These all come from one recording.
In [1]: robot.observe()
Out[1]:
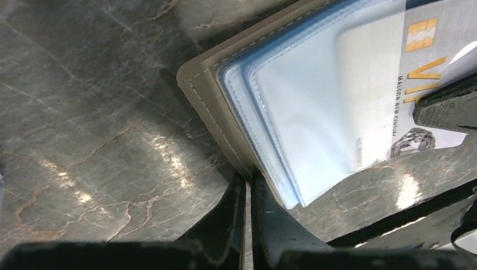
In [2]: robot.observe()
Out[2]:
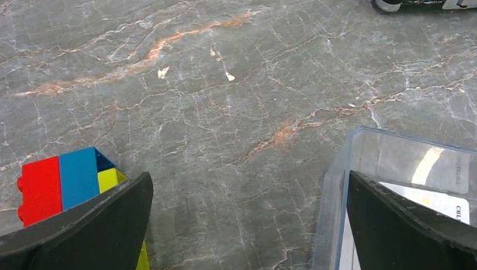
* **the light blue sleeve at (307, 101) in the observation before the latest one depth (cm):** 11.1
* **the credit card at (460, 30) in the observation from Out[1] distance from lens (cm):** 10.4
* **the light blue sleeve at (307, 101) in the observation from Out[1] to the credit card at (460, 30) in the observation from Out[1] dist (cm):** 5.4
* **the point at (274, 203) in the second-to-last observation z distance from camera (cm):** 10.5
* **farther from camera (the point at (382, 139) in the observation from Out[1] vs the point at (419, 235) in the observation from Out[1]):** point at (419, 235) in the observation from Out[1]
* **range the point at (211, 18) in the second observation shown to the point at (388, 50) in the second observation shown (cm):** 13.4
